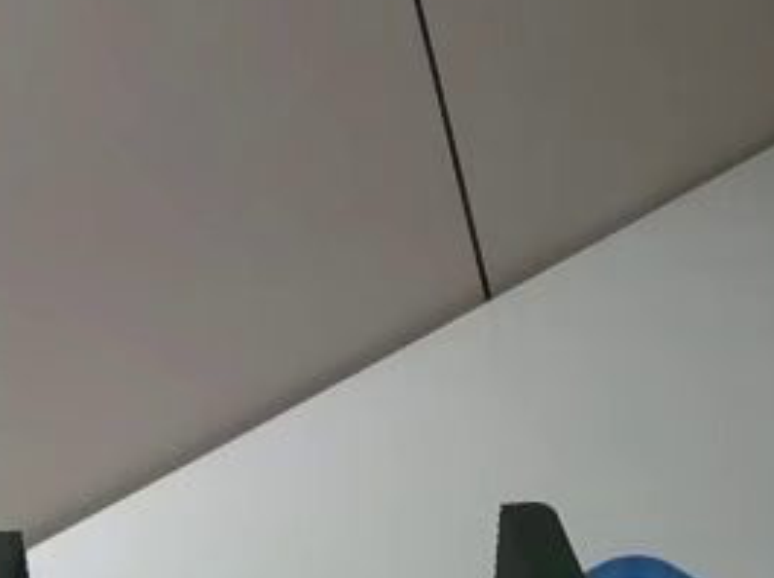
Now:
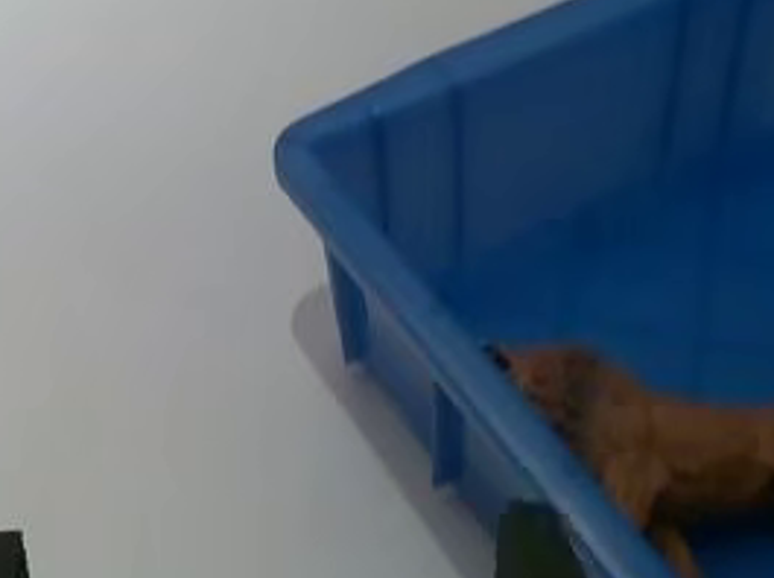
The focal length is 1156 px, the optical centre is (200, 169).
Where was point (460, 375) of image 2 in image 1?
out of view
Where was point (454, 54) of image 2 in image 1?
out of view
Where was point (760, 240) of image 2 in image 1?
out of view
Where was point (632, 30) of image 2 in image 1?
out of view
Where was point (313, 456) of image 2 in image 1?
out of view
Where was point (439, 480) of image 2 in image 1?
out of view
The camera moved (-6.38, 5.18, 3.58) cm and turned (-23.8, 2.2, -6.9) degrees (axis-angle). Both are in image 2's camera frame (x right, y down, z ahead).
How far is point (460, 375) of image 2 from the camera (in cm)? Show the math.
In image 1: out of view, so can't triangulate
Depth ~ 21.5 cm
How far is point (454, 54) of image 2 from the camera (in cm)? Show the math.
In image 1: out of view, so can't triangulate
Depth ~ 28.2 cm
